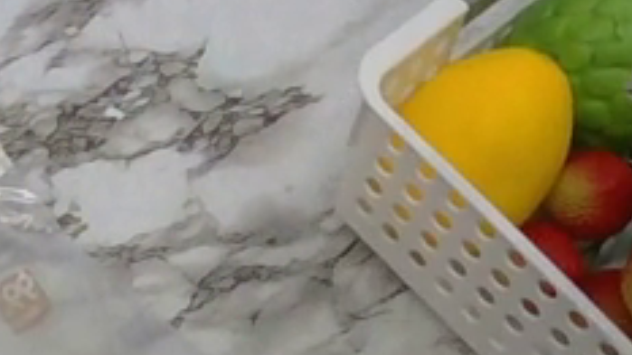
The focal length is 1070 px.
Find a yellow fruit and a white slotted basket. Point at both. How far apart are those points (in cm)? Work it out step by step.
Yellow fruit: pixel (497, 109), depth ≈ 39.4 cm
White slotted basket: pixel (408, 204), depth ≈ 39.7 cm
Difference across the image ≈ 4.8 cm
Depth difference = 39.7 - 39.4 = 0.3 cm
Total distance = sqrt(difference across the image^2 + depth difference^2) = sqrt(4.8^2 + 0.3^2) = 4.8 cm
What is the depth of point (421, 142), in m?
0.37
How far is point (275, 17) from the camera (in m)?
0.49
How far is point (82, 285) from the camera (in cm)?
42.9
